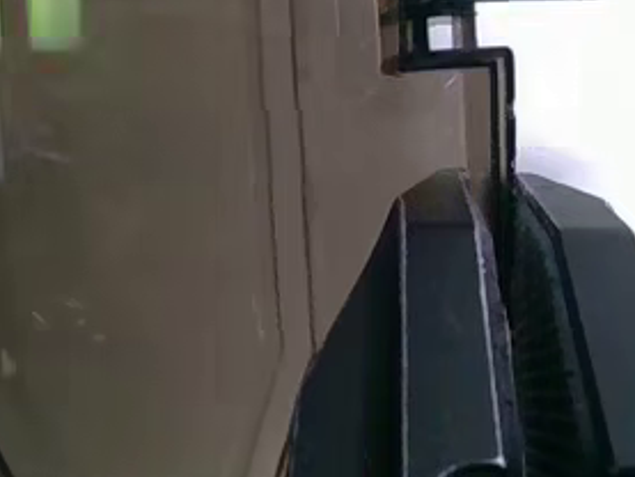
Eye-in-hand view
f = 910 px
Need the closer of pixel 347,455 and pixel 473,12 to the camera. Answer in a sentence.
Of pixel 347,455 and pixel 473,12, the shallower in depth is pixel 347,455.
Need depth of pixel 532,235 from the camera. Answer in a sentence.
Measured from the camera, pixel 532,235 is 0.078 metres away.
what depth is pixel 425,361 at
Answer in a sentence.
Pixel 425,361 has a depth from the camera of 0.066 metres.
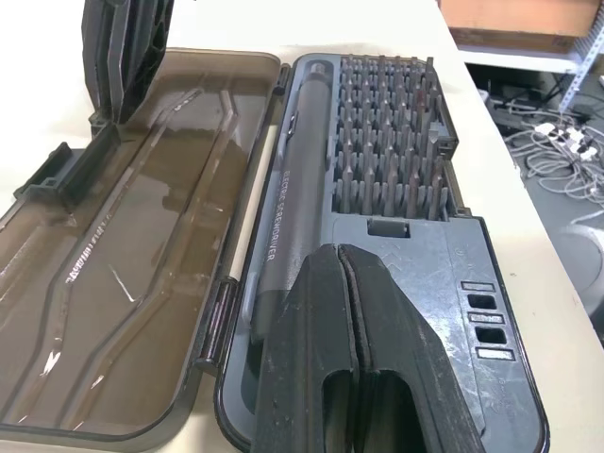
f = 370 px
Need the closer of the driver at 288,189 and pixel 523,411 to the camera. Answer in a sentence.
Of the driver at 288,189 and pixel 523,411, the shallower in depth is pixel 523,411.
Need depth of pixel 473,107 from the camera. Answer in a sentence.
Measured from the camera, pixel 473,107 is 0.216 metres away.
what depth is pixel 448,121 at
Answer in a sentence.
Pixel 448,121 has a depth from the camera of 0.172 metres.
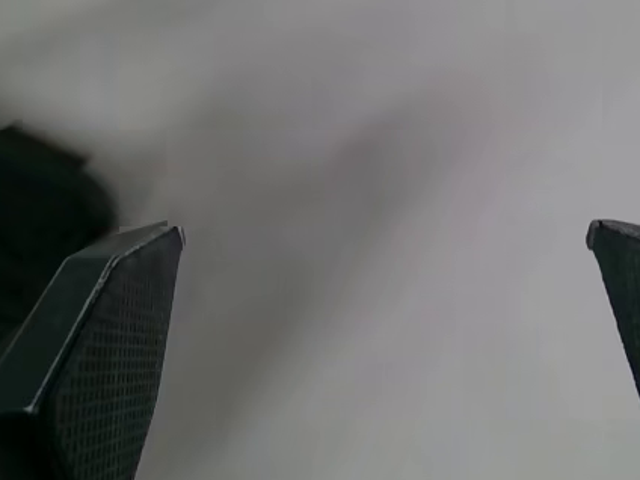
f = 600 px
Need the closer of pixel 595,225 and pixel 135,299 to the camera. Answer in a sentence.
Of pixel 595,225 and pixel 135,299, the shallower in depth is pixel 135,299.
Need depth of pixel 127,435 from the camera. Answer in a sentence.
Measured from the camera, pixel 127,435 is 0.076 metres away.
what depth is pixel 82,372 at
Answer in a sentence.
Pixel 82,372 has a depth from the camera of 0.063 metres.
